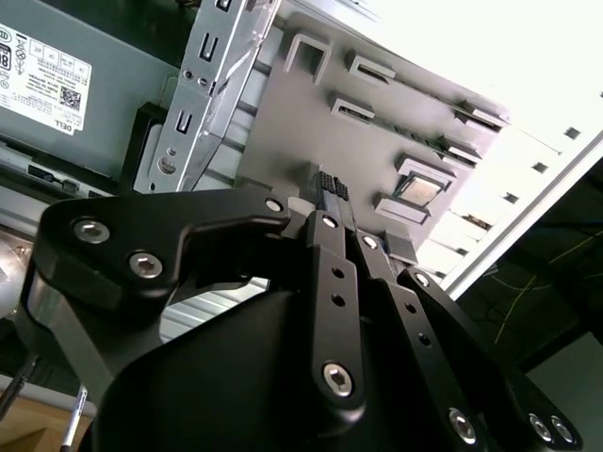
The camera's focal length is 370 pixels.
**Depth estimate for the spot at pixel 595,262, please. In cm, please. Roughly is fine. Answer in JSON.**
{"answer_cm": 139}

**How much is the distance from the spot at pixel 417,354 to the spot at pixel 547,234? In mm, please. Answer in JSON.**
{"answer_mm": 1526}

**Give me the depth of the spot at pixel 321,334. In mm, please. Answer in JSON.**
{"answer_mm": 73}

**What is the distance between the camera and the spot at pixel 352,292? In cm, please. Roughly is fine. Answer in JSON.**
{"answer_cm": 9}

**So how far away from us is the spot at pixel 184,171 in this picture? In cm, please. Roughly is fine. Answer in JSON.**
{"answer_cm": 20}

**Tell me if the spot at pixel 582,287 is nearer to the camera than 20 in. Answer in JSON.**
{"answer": false}

